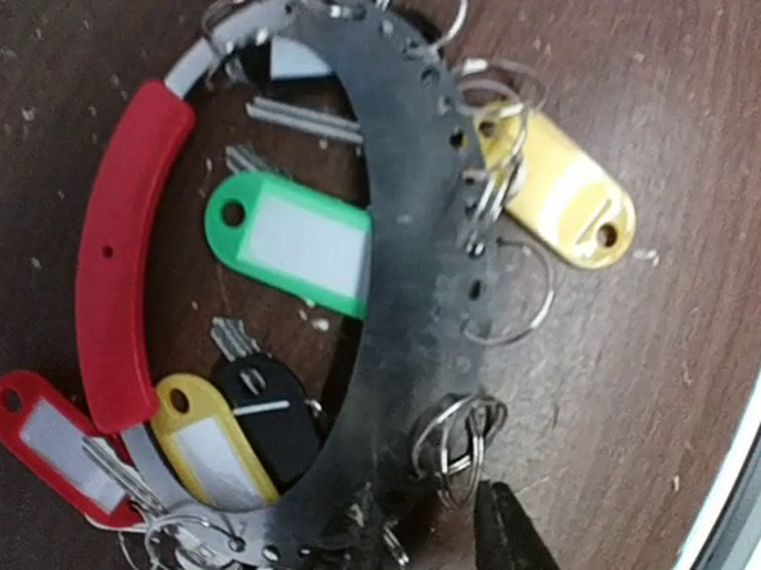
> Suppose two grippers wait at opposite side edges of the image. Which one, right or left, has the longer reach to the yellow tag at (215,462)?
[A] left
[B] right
[B] right
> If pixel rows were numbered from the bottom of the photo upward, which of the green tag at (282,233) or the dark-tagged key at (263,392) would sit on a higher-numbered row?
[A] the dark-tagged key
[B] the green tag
[B] the green tag
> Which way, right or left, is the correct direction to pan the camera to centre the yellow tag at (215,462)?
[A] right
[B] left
[B] left
